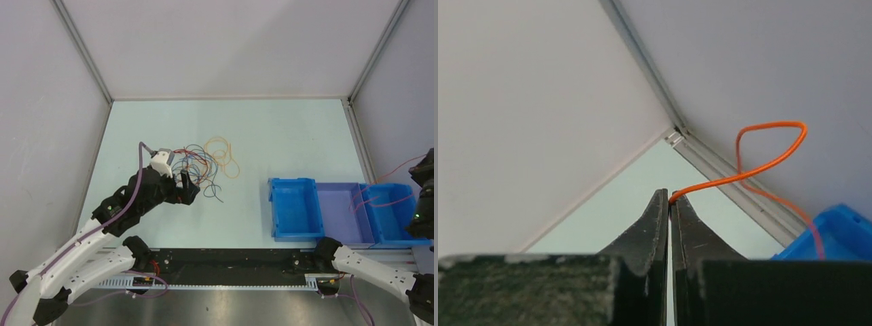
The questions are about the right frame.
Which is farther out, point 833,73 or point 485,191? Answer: point 485,191
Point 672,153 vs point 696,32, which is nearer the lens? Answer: point 696,32
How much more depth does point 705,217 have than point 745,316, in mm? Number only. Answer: 676
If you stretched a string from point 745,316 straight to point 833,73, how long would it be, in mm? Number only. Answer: 356
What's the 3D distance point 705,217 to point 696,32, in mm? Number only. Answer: 372
